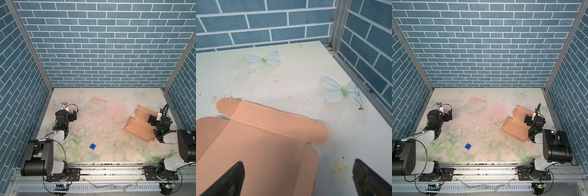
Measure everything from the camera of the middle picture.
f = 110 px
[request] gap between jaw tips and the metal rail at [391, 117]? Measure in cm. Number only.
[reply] 28.3
